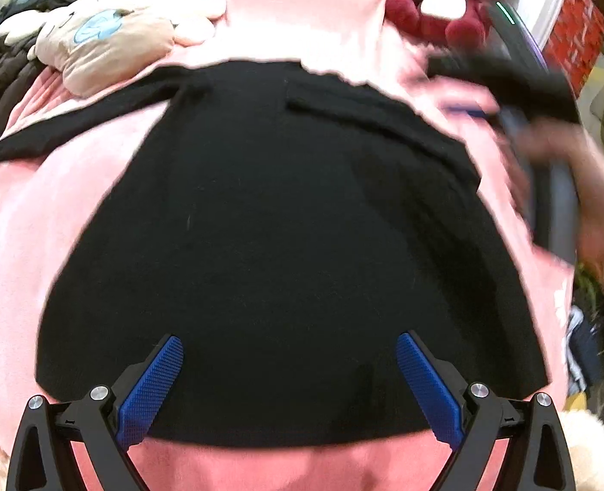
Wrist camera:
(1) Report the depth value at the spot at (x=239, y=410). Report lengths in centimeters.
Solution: 10.9 cm
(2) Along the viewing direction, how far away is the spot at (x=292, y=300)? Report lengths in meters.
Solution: 0.145 m
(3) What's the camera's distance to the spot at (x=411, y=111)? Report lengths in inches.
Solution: 16.2 in
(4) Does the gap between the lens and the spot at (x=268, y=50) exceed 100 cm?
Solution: no
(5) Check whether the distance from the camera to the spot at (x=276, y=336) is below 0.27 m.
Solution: yes
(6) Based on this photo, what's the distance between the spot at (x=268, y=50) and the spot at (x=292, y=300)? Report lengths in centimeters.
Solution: 69.4 cm
